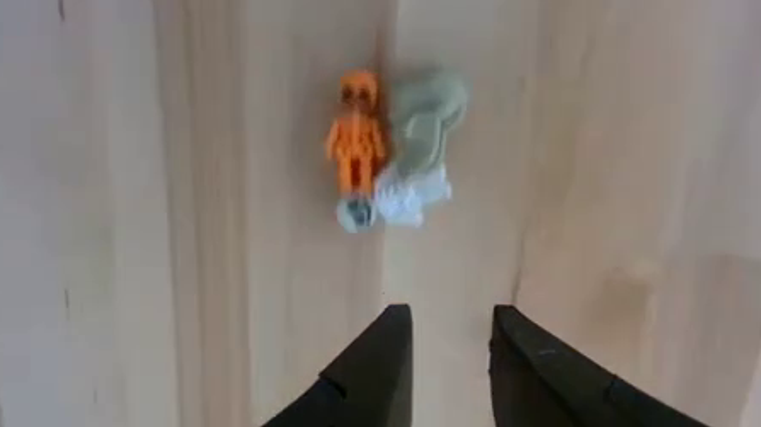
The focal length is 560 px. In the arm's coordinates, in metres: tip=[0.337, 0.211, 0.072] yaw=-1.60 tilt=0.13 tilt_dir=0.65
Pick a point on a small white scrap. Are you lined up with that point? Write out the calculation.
Small white scrap: pixel (406, 199)
Spot straight below the gripper: (460, 244)
Error right in the image ~ -0.017 m
Error up in the image ~ 0.018 m
Image right, in the arm's axes = (cos(yaw), sin(yaw)) = (cos(-1.60), sin(-1.60)) = (-0.029, -1.000)
Image up, in the arm's axes = (-sin(yaw), cos(yaw)) = (1.000, -0.029)
Move = error right * image right + error up * image up = -0.017 * (-0.029, -1.000) + 0.018 * (1.000, -0.029) = (0.018, 0.016) m
Goal = tip + move = (0.337, 0.211) + (0.018, 0.016) = (0.355, 0.227) m
Distance to move = sqrt(0.018**2 + 0.016**2) = 0.024 m
Lined up (within 0.02 m)? 0.024 >= 0.02, so no
